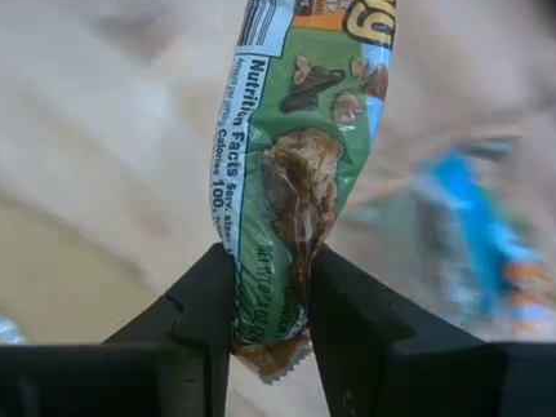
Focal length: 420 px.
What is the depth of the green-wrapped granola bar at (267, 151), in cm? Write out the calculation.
Real size ≈ 3.5 cm
Opposite edges: (216, 139), (357, 174)
Size in pixels = √((357 - 216)² + (174 - 139)²) = 145 px
Distance from the camera = focal length × real size / size in pixels = 420 × 3.5 / 145 = 10.1 cm
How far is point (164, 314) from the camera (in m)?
0.067
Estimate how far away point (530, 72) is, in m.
0.277
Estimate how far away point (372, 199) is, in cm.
25.8
